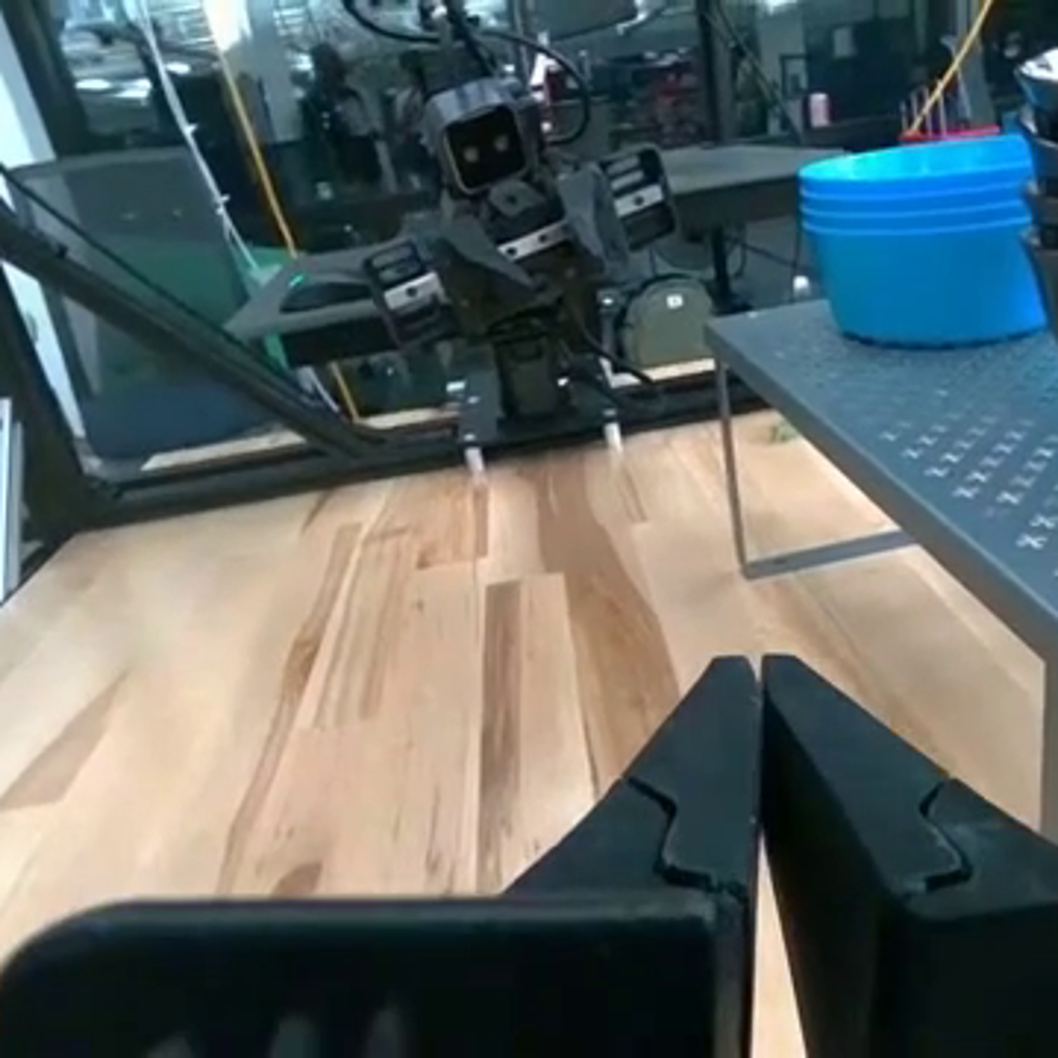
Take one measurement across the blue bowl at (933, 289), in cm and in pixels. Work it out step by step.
True size ≈ 4.3 cm
Edge pixels: (923, 230), (926, 344)
Size in the image = √((926 - 923)² + (344 - 230)²) = 114 px
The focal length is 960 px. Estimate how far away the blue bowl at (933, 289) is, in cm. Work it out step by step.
Distance = focal length · true size / size in the image = 960 · 4.3 / 114 = 36.2 cm
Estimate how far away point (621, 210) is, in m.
0.57
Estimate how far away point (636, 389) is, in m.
0.78
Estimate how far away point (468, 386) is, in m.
0.77
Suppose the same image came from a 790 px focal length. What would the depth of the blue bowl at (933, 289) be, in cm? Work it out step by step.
Distance = focal length · true size / size in the image = 790 · 4.3 / 114 = 29.8 cm
